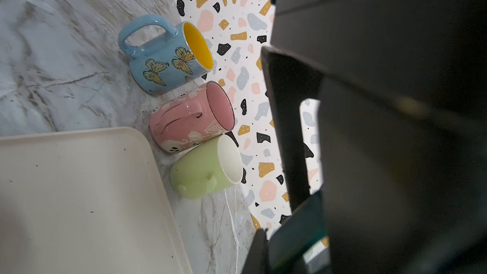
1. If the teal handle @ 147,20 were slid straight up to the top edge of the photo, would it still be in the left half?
yes
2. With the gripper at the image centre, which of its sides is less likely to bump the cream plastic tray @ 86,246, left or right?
right
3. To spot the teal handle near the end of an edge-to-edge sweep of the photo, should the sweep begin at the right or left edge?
right
